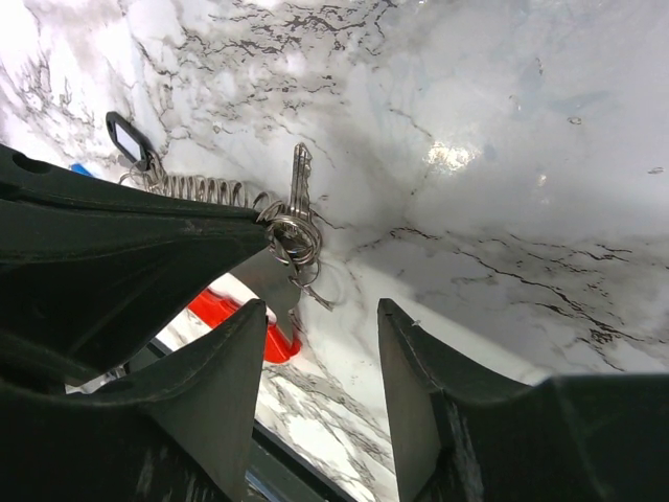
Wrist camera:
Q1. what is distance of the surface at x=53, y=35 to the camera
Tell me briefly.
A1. 253mm from the camera.

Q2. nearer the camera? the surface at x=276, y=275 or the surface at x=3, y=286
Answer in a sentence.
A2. The surface at x=3, y=286 is the nearer one.

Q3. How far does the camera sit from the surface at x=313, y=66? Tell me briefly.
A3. Roughly 141mm from the viewpoint.

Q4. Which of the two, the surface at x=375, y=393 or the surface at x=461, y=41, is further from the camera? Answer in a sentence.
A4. That would be the surface at x=375, y=393.

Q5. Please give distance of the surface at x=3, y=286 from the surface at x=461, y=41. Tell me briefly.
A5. roughly 139mm

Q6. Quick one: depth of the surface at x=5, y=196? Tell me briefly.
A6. Estimated at 106mm.

